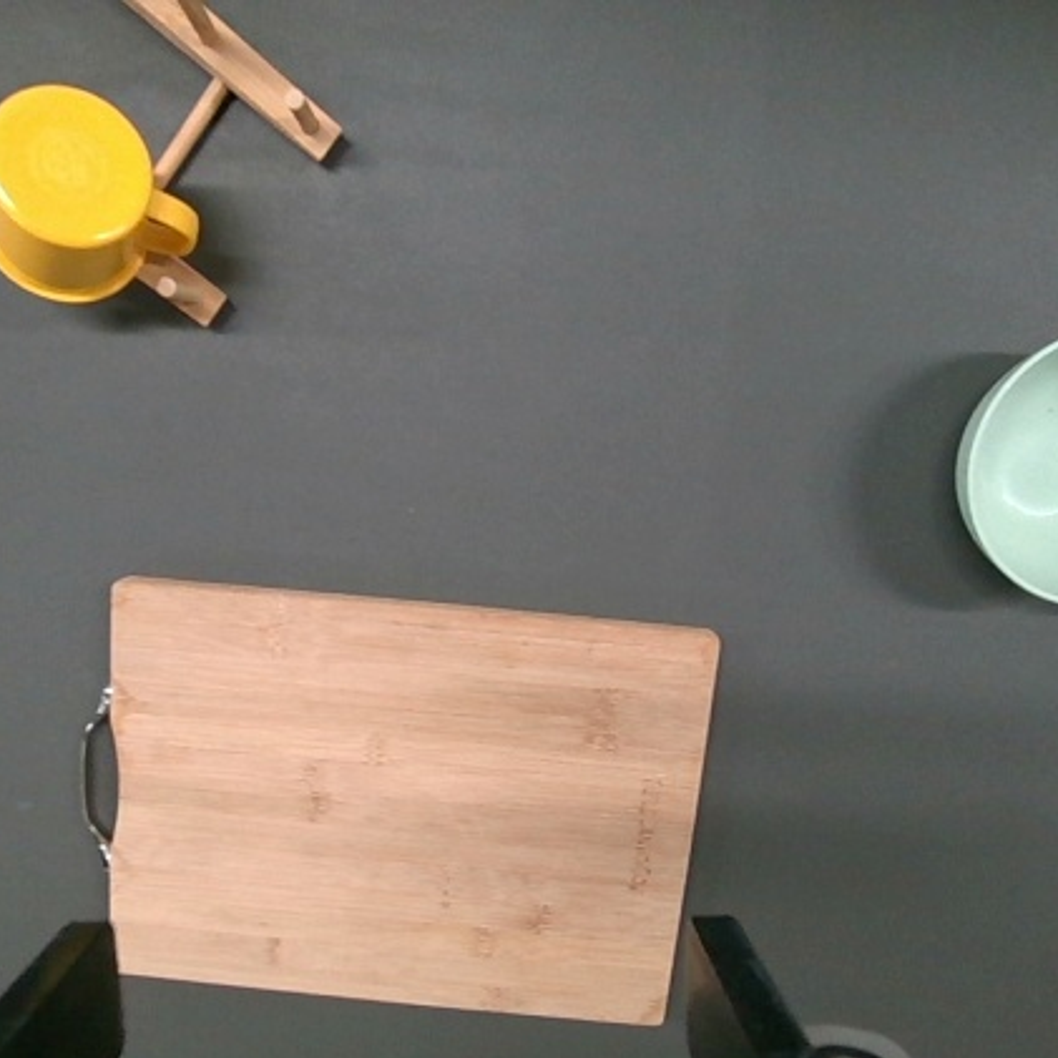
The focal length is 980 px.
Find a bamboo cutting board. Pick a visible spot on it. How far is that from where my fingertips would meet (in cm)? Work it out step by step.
Where the fingertips would meet: at (406, 982), depth ≈ 16.4 cm
Bamboo cutting board: at (390, 802), depth ≈ 54.7 cm
Forward = object depth - fingertip depth = 54.7 - 16.4 = 38.3 cm
Right of the fingertips ≈ -3.3 cm
Down from the fingertips ≈ 4.4 cm
Straight-line distance = sqrt(forward^2 + right^2 + down^2) = sqrt(38.3^2 + (-3.3)^2 + 4.4^2) = 38.7 cm
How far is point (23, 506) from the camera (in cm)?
53.1
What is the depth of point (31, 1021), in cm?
12.1
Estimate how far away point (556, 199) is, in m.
0.493
